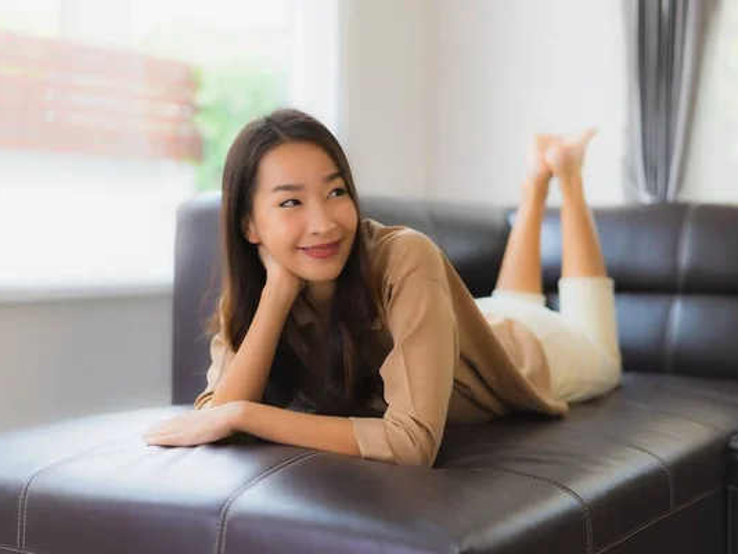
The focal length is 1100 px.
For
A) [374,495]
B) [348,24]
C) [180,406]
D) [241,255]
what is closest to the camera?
[374,495]

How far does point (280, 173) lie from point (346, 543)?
695 mm

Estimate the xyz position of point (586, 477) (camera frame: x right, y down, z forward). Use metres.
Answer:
(0.35, 0.32, 1.78)

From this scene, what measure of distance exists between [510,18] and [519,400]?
227cm

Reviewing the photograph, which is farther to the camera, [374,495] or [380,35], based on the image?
[380,35]

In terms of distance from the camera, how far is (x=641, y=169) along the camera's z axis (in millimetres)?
3739

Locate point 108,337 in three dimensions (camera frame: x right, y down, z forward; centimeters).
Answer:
(-71, 16, 300)

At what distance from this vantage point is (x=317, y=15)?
12.6ft

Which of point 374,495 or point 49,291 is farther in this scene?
point 49,291

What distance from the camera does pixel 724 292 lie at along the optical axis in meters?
3.03

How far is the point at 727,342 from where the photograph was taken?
2970 mm

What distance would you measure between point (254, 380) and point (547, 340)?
0.96 m

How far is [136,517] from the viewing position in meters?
1.59

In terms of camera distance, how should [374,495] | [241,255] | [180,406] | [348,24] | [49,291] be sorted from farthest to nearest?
[348,24] > [49,291] > [180,406] > [241,255] > [374,495]

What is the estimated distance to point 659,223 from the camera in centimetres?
313

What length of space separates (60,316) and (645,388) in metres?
1.50

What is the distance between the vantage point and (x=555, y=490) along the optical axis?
167 cm

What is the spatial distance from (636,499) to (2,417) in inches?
63.0

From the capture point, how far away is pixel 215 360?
2070 millimetres

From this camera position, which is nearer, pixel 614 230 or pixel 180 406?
pixel 180 406

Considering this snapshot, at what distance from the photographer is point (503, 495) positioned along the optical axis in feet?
5.21

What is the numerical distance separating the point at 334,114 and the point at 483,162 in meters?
0.69

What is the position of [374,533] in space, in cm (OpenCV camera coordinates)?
(1, 33, 141)
